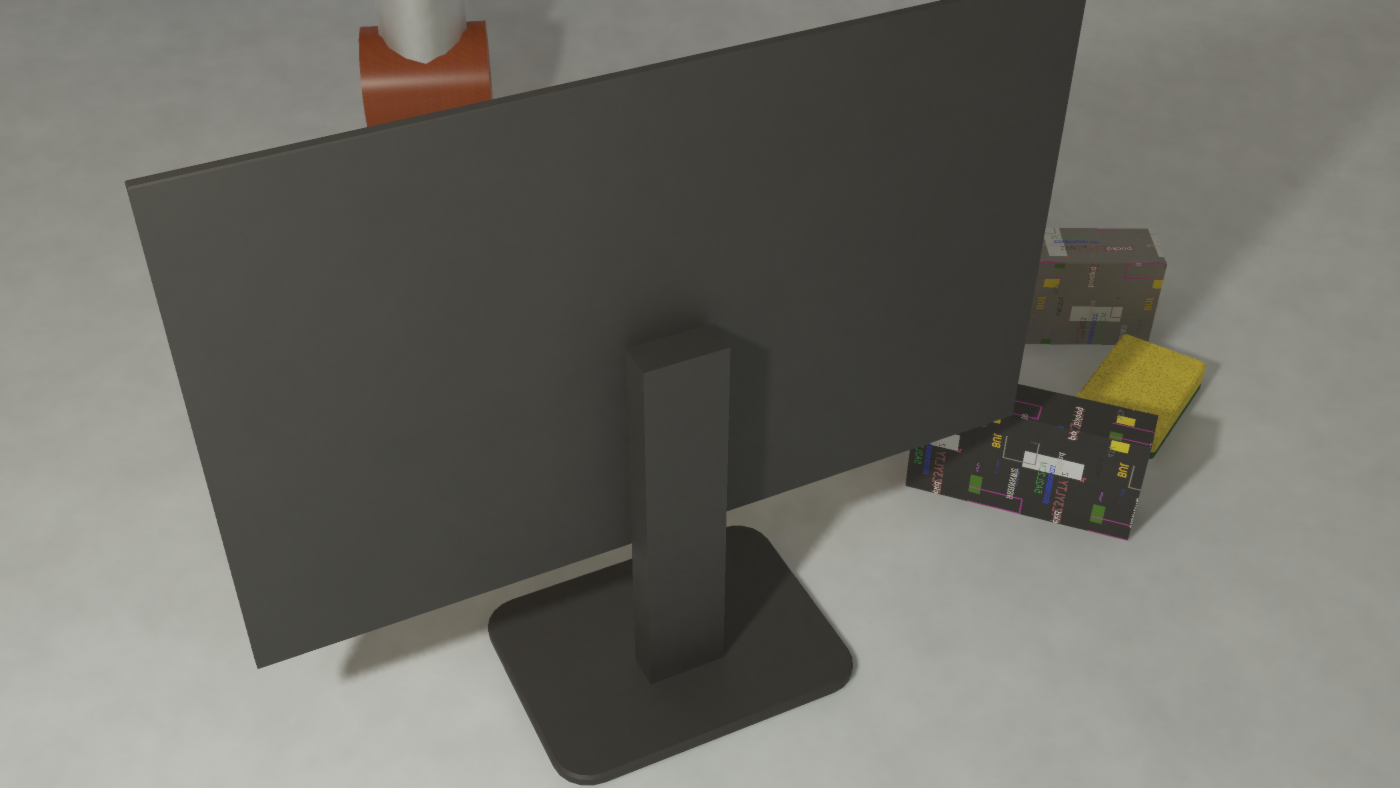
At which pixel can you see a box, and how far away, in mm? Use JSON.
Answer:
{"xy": [1096, 286], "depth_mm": 1305}

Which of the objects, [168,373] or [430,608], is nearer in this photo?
[430,608]

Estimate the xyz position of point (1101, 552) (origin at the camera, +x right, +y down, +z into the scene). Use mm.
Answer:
(301, 119, 1149)

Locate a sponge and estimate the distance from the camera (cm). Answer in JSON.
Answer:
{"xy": [1146, 382], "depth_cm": 126.2}

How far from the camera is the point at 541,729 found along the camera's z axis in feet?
3.30

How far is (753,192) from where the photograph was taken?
858 millimetres

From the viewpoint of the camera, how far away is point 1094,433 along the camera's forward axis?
1.11 metres

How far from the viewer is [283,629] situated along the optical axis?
893mm

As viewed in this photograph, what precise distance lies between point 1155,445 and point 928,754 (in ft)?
1.18

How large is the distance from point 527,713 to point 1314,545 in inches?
23.69

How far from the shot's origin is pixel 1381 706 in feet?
3.40

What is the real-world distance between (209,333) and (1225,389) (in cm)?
87.6

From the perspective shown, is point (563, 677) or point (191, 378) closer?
point (191, 378)

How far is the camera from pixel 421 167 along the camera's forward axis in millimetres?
754

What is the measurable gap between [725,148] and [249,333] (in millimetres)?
268

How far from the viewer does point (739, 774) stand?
3.255 feet

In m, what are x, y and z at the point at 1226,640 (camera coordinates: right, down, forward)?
(0.372, 0.174, 1.083)

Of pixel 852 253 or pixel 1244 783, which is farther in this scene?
pixel 1244 783

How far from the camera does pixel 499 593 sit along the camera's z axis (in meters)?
1.11
